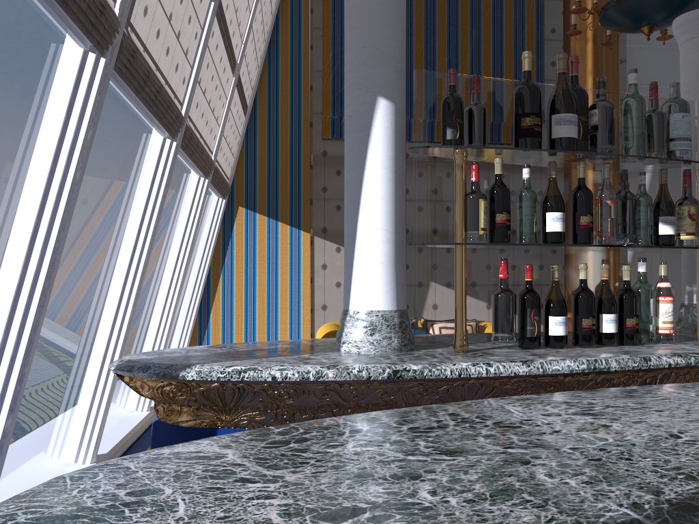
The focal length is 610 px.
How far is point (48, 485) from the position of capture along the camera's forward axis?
602 millimetres

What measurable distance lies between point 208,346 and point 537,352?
956 mm

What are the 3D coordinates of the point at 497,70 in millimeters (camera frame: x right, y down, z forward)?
(1606, -2349, 7187)

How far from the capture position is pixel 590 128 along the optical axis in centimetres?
180

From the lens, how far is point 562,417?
0.89 metres

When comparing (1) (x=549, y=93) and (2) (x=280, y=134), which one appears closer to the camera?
(1) (x=549, y=93)

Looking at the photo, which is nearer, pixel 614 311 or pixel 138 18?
pixel 614 311

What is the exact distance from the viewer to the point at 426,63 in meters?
7.09

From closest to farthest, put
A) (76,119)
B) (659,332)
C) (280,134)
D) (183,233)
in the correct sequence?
(659,332) < (76,119) < (183,233) < (280,134)

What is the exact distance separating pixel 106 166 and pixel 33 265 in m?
22.7

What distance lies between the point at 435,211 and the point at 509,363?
51 centimetres

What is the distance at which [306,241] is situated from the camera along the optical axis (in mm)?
7019

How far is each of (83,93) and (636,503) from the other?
97.0 inches

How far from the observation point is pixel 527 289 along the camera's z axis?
1.75m

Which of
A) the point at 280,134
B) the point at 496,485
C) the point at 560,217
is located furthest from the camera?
the point at 280,134

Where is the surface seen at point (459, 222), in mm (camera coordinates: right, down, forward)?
(265, -126, 1663)

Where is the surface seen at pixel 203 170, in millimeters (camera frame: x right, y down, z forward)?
(-1342, -821, 5095)

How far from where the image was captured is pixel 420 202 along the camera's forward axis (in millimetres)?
1760

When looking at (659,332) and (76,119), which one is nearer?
(659,332)

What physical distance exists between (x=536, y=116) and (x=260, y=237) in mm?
5496

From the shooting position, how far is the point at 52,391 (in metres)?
21.9

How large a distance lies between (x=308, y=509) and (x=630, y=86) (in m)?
1.71

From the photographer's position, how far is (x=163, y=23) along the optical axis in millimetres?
3093
